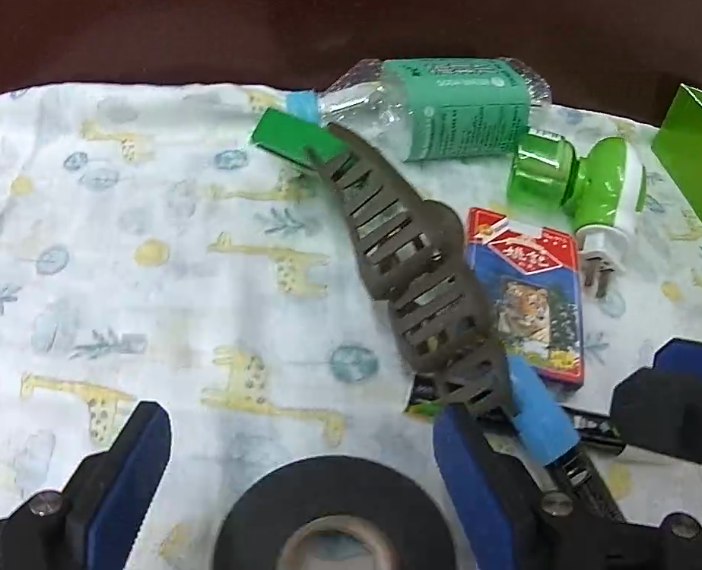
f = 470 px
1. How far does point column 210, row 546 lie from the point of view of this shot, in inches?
Roughly 5.2 inches
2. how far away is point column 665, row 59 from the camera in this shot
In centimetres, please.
Roughly 27.0 centimetres
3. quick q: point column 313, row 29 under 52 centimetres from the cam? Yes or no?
Yes
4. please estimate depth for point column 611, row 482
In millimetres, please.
Roughly 157 millimetres
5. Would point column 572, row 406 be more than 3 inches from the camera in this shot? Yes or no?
Yes
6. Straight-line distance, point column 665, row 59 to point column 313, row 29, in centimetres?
Roughly 26.9 centimetres
